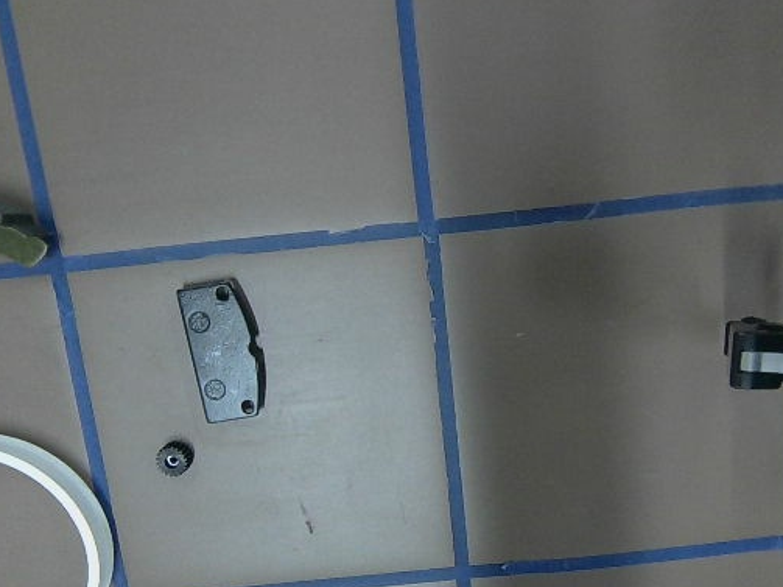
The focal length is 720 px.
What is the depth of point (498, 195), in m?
0.451
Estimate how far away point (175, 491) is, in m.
0.494
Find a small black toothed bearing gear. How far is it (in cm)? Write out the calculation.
Pixel: (175, 456)
Opposite edges: (161, 471), (188, 445)
Apparent span = sqrt((188 - 161)**2 + (471 - 445)**2) = 37 px
Actual span ~ 2.4 cm
Distance from the camera = focal length * actual span / apparent span = 720 * 2.4 / 37 = 46.7 cm
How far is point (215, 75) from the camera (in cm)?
43.6
